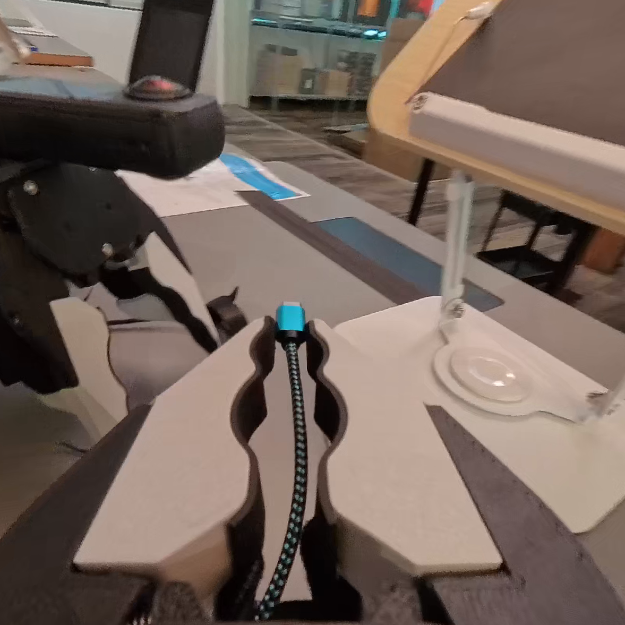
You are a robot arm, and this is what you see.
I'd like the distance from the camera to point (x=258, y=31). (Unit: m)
Close to 5.033 meters.

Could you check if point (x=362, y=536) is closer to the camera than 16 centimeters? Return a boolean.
true

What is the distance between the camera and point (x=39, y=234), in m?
Roughly 0.185 meters from the viewpoint.

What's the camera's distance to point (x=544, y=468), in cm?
About 27.2 centimeters from the camera.

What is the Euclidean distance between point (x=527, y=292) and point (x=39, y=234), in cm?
I'd say 47.7 centimeters.

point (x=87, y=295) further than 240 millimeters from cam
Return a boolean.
true

